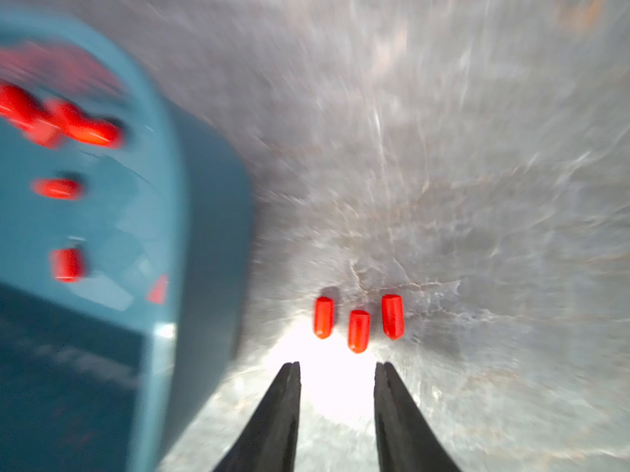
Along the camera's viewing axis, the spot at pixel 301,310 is 5.4in out.
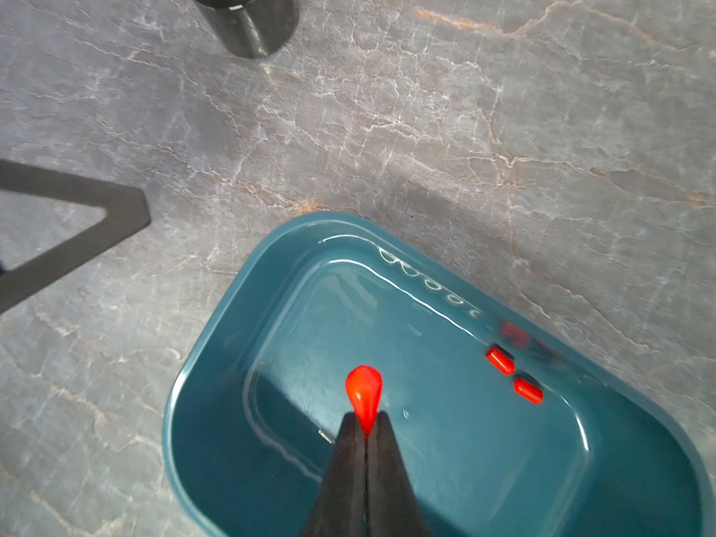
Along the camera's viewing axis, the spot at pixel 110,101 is 9.7in out.
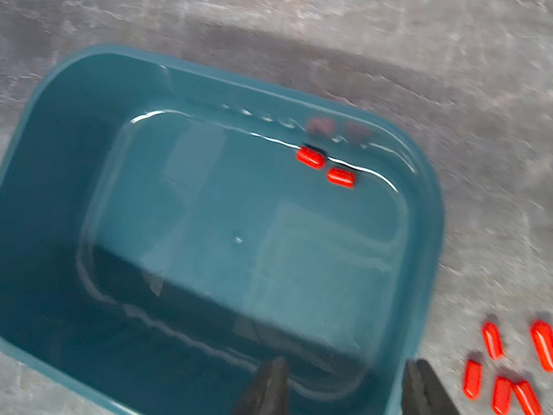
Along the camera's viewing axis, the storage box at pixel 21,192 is 9.9in out.
